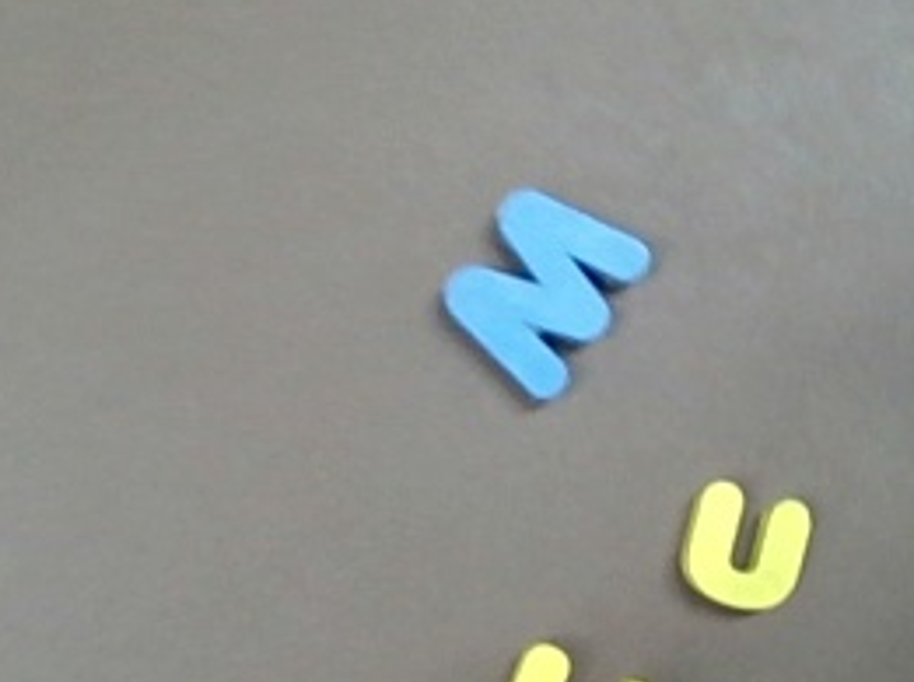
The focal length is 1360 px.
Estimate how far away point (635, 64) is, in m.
0.289
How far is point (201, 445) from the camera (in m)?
0.280
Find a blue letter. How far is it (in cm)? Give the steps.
Pixel: (509, 313)
Endpoints: (491, 358), (589, 217)
Apparent size = √((589 - 491)² + (358 - 217)²) = 172 px
Real size ≈ 3.5 cm
Depth = focal length · real size / apparent size = 1360 · 3.5 / 172 = 27.7 cm
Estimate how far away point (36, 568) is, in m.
0.278
